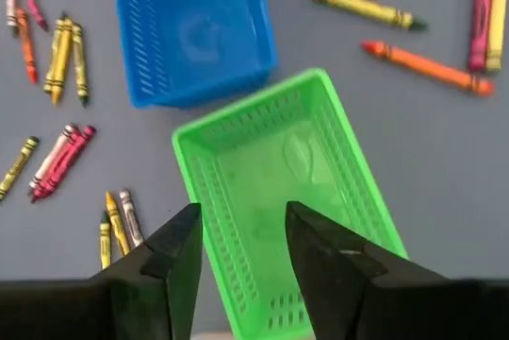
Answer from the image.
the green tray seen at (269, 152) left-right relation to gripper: Right
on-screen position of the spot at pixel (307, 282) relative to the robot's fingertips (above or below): Below
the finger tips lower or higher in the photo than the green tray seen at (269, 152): Lower
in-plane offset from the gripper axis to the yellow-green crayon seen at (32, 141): Left 20 centimeters and down 3 centimeters
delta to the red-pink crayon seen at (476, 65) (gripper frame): Right 17 centimeters, up 5 centimeters and forward 13 centimeters
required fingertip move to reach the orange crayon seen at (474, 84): Right 17 centimeters, up 4 centimeters and forward 12 centimeters
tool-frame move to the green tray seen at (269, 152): Right 3 centimeters, down 2 centimeters and forward 15 centimeters
